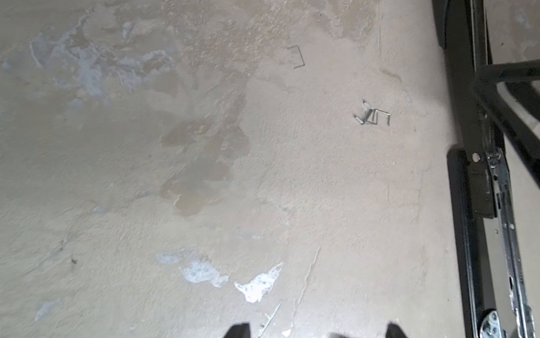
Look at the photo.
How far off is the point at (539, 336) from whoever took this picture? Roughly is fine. 24 centimeters, roughly.
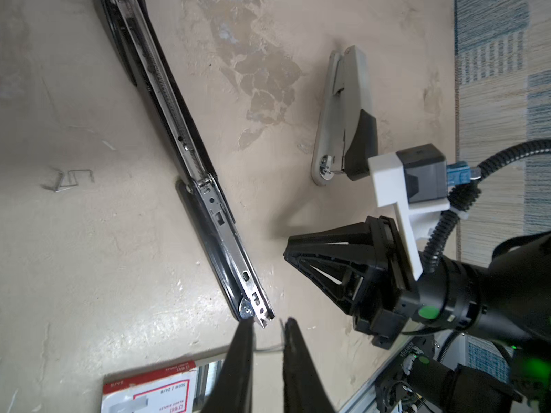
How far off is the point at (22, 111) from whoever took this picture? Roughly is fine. 14 centimeters, roughly.
